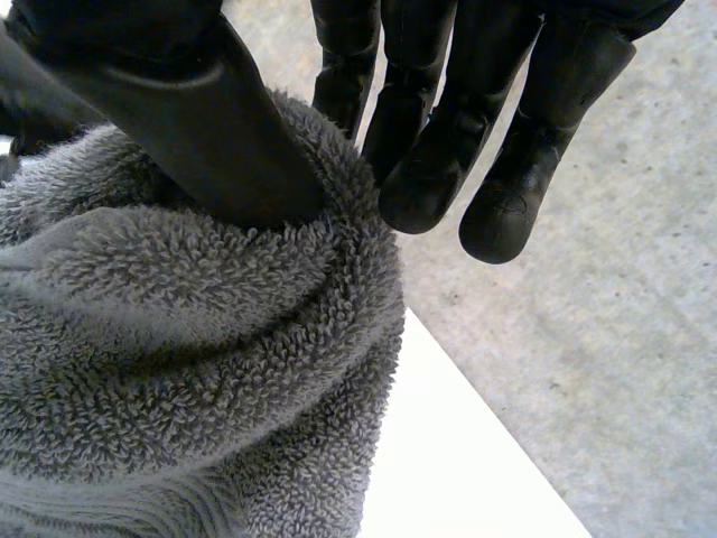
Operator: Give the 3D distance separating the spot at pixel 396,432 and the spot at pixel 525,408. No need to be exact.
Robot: Around 10 inches
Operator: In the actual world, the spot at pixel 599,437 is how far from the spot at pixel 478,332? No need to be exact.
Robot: Around 9 inches
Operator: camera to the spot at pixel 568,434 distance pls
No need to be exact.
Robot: Around 26 inches
